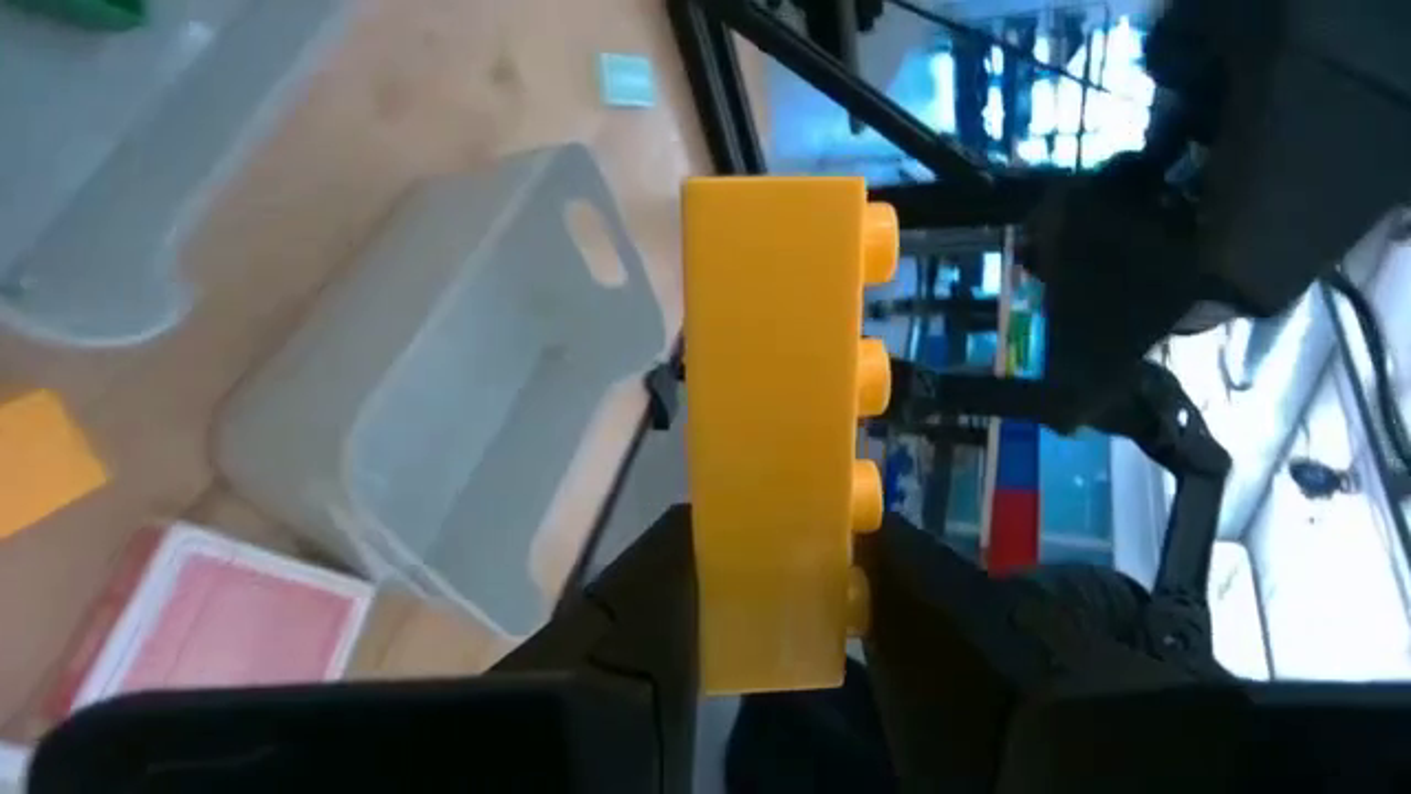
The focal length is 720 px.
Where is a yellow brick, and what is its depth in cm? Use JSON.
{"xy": [772, 398], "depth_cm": 8.3}
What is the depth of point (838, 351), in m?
0.08
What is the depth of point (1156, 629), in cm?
59.4
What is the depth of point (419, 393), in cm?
34.0
